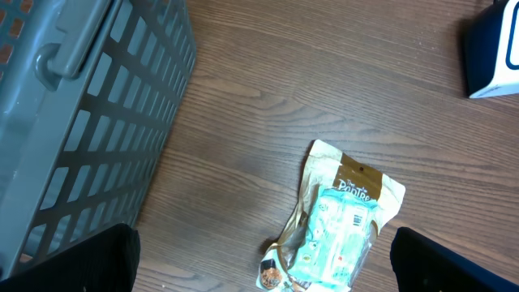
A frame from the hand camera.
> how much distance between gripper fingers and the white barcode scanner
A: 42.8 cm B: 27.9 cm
A
